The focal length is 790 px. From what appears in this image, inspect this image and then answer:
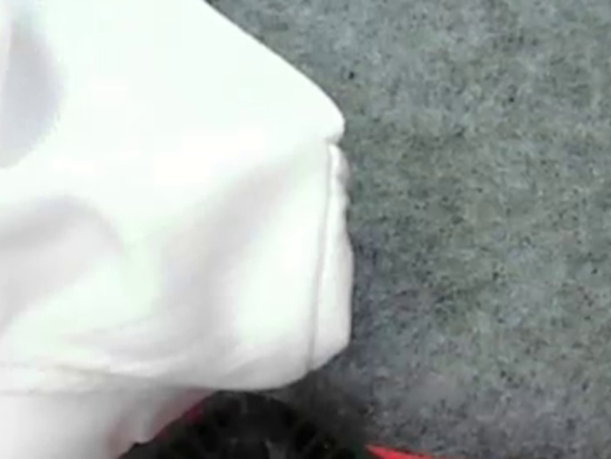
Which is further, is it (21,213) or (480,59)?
(480,59)

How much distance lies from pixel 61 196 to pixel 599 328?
0.094 meters

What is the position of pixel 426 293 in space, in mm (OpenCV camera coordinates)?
(21, 11, 139)

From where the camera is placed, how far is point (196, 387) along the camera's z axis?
0.102m

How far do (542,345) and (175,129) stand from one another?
0.243 feet

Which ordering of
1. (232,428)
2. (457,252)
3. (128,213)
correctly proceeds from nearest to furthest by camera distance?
(128,213), (232,428), (457,252)

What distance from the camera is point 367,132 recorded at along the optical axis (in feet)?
0.478

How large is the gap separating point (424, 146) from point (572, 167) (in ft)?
0.088

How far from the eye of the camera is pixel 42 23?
0.132m

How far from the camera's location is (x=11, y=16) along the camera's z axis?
0.416 ft

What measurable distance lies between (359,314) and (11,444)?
0.060 metres

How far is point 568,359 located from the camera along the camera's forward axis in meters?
0.136

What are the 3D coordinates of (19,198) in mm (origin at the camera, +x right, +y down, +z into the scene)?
(-35, -4, 96)

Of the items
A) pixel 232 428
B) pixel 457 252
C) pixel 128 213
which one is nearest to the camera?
pixel 128 213

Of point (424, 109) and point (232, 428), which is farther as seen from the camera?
point (424, 109)

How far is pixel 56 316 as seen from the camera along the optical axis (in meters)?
0.102

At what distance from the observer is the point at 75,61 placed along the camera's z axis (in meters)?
0.127

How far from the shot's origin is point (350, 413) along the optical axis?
0.438ft

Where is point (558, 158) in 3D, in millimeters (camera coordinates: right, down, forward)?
(46, -13, 145)

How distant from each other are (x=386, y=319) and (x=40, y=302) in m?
0.060

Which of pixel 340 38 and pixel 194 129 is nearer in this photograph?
pixel 194 129

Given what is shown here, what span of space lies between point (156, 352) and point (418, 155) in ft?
0.222

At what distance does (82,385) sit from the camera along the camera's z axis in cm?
10.4
